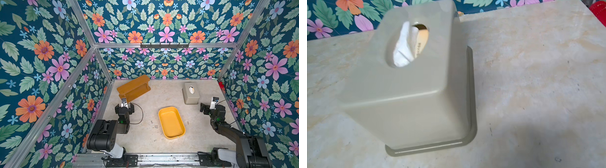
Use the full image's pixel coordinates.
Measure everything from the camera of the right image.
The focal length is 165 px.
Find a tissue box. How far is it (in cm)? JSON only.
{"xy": [416, 94], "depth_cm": 15.3}
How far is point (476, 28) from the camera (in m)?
0.397
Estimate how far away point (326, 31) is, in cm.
46.7
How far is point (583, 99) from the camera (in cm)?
24.0
